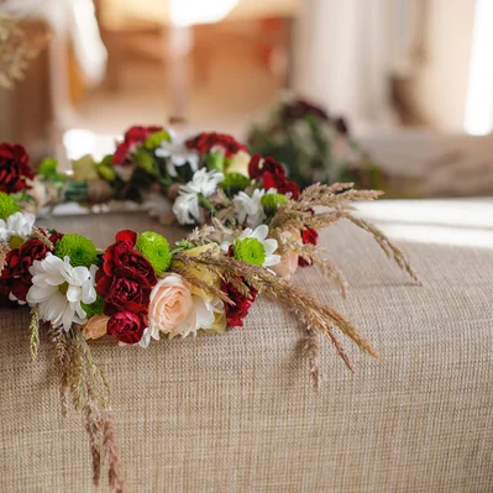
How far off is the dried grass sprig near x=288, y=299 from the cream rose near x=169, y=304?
about 0.073 metres
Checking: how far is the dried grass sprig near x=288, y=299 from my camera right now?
about 0.747 metres
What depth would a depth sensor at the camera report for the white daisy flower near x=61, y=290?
about 0.755 metres
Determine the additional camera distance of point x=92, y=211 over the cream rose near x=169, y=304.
about 0.206 metres
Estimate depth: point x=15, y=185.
about 0.879 metres
